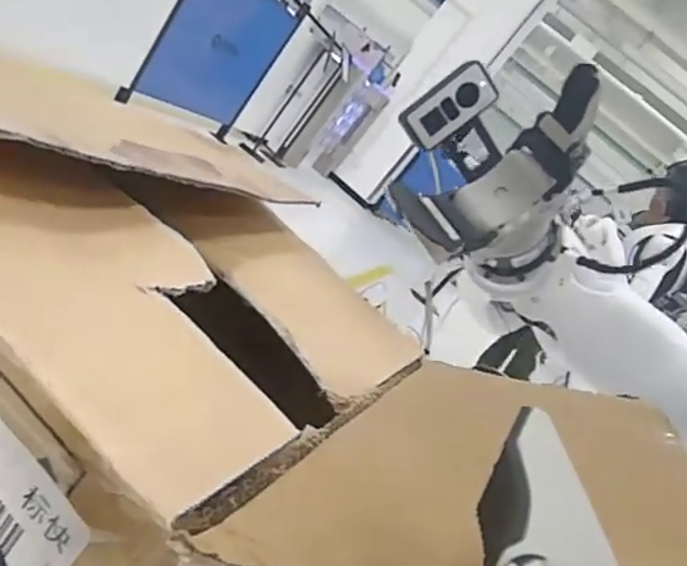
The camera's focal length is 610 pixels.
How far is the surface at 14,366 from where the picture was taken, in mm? 132 millimetres.
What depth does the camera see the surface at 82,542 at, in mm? 132 millimetres.
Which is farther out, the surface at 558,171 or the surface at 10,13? The surface at 10,13.
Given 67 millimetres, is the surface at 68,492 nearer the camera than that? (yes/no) No.
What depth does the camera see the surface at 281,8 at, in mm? 4328 millimetres.
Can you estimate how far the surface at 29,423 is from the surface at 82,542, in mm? 33 millimetres.
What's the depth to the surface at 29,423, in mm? 132 millimetres.
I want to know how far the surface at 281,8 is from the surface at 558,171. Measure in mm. 4325 millimetres.
